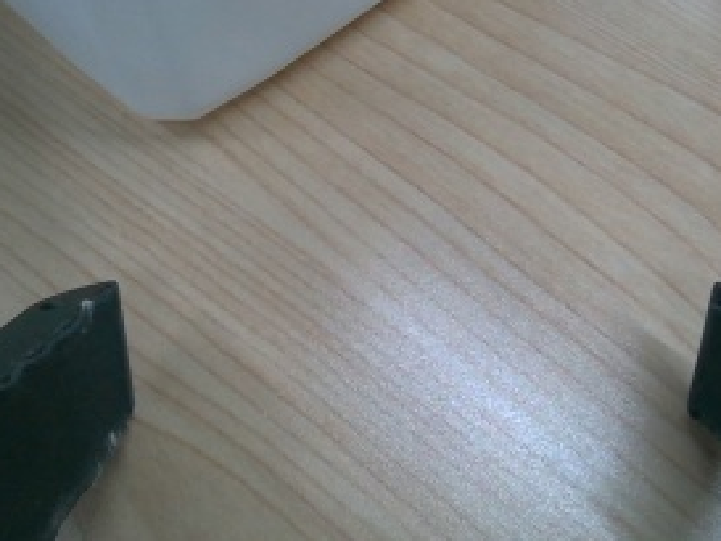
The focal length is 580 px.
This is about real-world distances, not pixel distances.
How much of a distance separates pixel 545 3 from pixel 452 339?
92 mm

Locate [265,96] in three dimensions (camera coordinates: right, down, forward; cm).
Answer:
(-2.1, -3.9, 12.8)

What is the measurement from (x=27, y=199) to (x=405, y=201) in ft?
0.252

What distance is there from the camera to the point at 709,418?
3.42 inches

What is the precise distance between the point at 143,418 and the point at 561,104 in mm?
106

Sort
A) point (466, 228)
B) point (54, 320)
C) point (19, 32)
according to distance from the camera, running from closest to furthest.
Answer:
1. point (54, 320)
2. point (466, 228)
3. point (19, 32)

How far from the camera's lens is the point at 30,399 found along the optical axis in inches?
2.46

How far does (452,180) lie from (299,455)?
0.061m

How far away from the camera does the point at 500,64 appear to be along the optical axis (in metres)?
0.132

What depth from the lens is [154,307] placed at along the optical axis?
0.347 ft

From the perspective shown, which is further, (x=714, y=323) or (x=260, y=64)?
(x=260, y=64)

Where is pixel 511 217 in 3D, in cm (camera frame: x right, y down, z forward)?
(3.0, -1.1, 11.4)

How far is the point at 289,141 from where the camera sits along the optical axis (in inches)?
4.82

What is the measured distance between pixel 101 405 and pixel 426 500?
0.051 m

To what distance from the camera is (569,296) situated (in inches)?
4.19

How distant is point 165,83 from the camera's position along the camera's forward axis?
10.8 centimetres

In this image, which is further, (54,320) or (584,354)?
(584,354)

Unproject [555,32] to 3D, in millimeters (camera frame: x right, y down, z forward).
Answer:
(47, -57, 137)

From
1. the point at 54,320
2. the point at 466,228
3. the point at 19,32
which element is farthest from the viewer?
the point at 19,32

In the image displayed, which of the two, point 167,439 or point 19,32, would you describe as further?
point 19,32

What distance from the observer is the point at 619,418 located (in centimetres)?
9.7

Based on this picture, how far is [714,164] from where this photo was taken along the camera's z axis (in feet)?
0.393

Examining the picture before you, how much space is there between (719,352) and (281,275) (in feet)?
0.235
